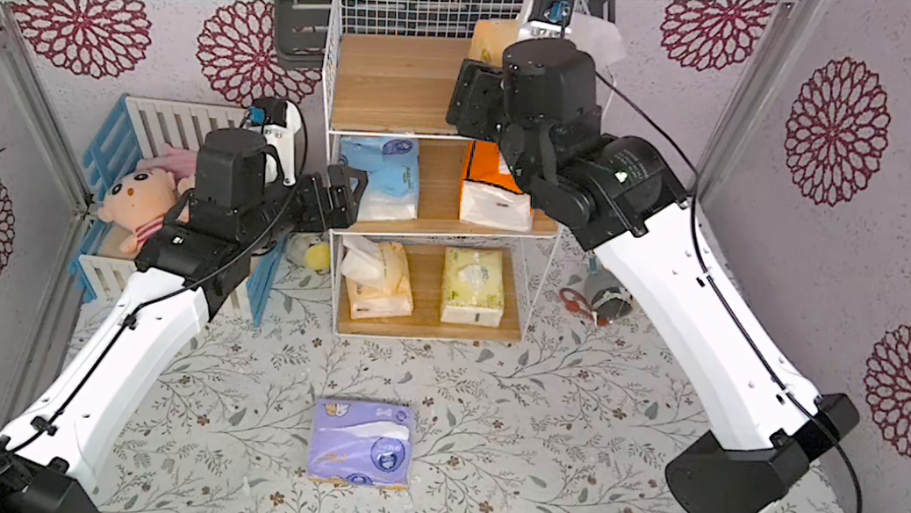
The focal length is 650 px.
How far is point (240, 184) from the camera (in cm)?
59.4
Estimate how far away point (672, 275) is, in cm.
47.0
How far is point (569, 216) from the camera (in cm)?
49.6
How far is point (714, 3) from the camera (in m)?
1.002
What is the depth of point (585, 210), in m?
0.480
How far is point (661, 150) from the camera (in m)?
0.497
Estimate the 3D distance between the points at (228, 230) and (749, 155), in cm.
99.6
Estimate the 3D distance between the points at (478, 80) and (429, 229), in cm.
28.7
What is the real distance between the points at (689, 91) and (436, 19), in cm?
55.5
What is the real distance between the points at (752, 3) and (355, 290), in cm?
75.5
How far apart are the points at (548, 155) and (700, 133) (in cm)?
85.4
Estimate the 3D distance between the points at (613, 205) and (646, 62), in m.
0.737
